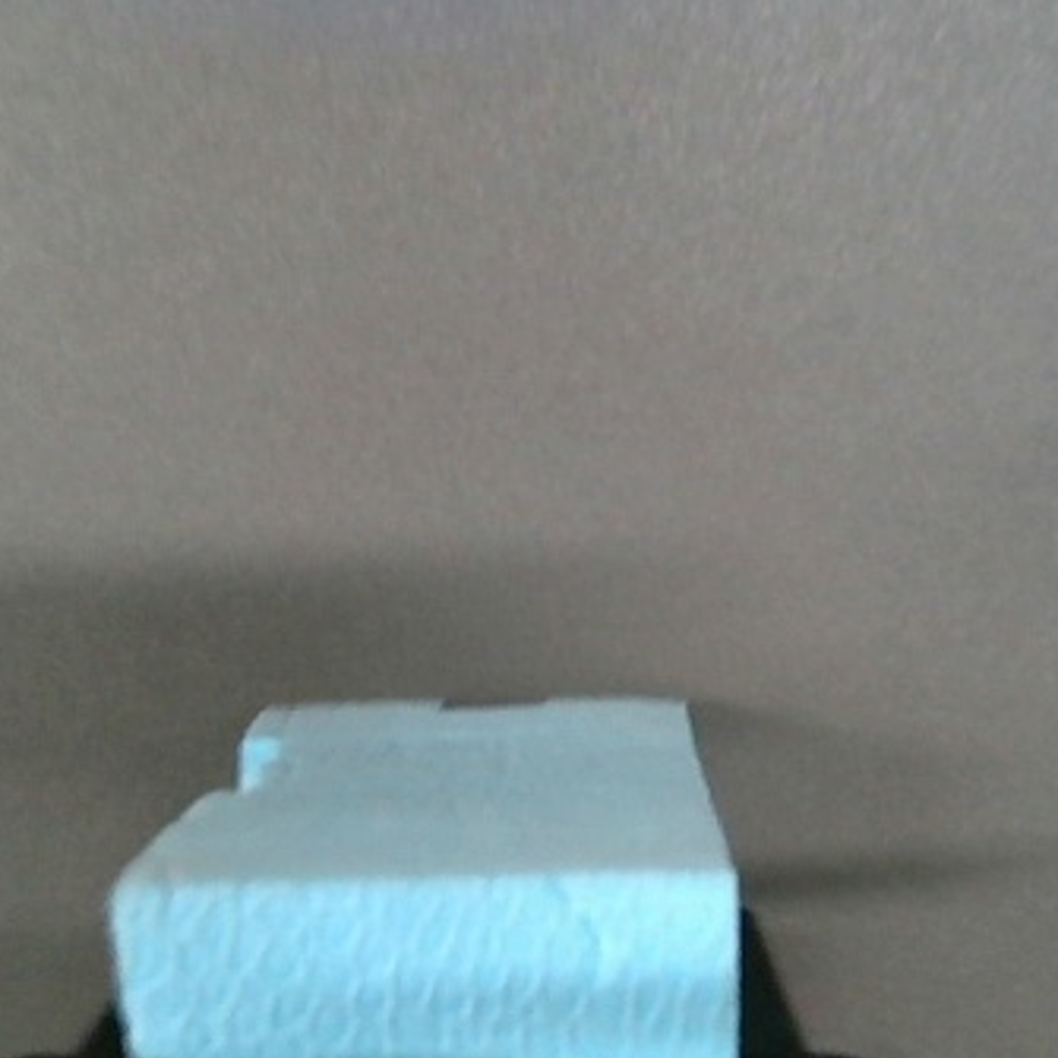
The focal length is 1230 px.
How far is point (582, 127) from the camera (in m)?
0.161
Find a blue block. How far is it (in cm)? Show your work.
Pixel: (427, 964)
Endpoints: (121, 1002), (737, 1002)
Apparent span = 737 - 121 = 616 px
Real span ~ 5.9 cm
Distance from the camera = focal length * real span / apparent span = 1230 * 5.9 / 616 = 11.8 cm
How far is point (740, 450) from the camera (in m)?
0.168
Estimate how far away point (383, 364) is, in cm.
16.7
